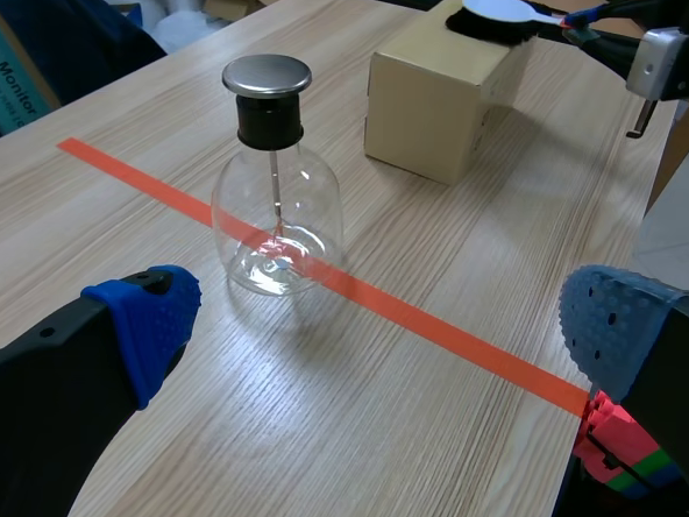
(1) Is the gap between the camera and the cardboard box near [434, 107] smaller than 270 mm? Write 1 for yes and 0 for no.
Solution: 0
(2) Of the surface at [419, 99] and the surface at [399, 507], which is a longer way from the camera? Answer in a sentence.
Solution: The more distant is the surface at [419, 99].
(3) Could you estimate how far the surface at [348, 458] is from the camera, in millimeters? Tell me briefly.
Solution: Roughly 266 mm from the viewpoint.
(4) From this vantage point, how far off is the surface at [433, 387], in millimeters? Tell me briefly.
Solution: Around 297 mm.
